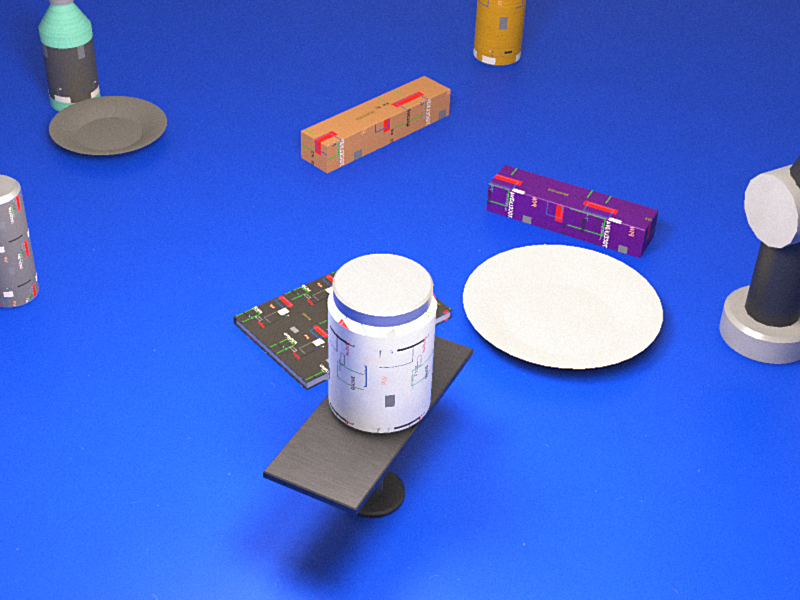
the plate at pixel (x=108, y=125) depth from viewpoint: 5 ft.
the jar at pixel (x=381, y=343) depth (from camera): 3 ft.
the box at pixel (x=572, y=210) depth value: 5 ft.
depth of the spot at (x=110, y=255): 5 ft.
range to the spot at (x=55, y=81): 5 ft.
